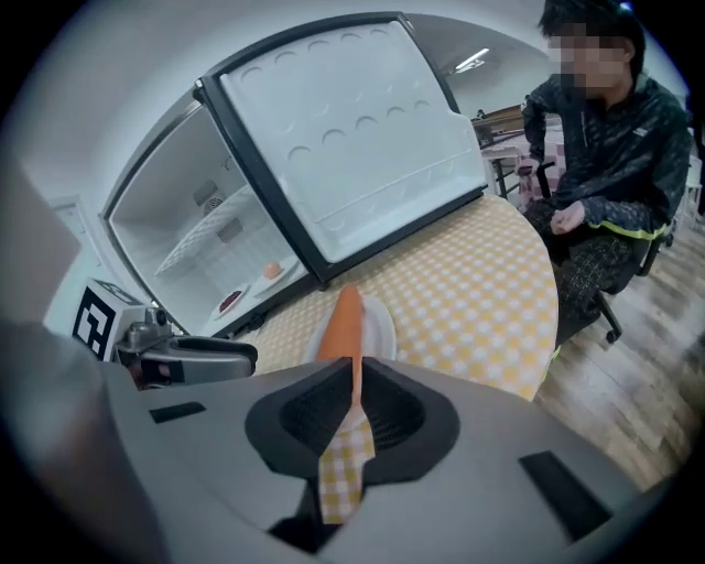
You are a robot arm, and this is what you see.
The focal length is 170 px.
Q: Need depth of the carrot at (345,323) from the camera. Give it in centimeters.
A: 18.5
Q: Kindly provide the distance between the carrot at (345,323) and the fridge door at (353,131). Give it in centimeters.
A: 28.3
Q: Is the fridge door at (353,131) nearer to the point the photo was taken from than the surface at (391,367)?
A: no
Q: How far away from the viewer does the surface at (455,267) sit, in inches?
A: 8.4
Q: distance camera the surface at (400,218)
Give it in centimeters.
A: 25.4
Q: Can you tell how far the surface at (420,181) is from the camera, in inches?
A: 10.5
